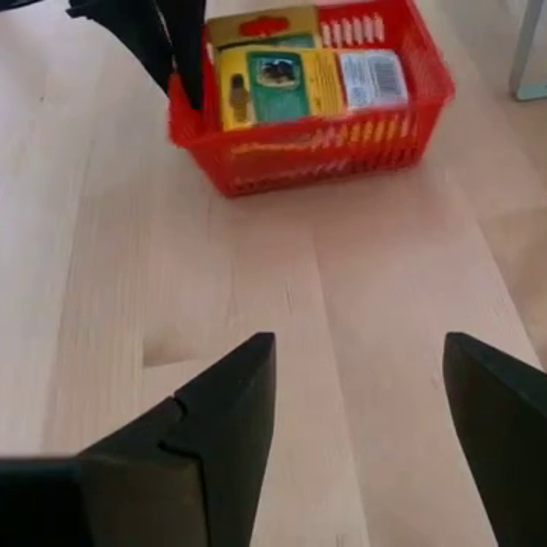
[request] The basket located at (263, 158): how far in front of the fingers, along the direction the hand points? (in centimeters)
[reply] 18.5
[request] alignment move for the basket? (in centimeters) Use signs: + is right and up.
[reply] (-4.3, 1.8)
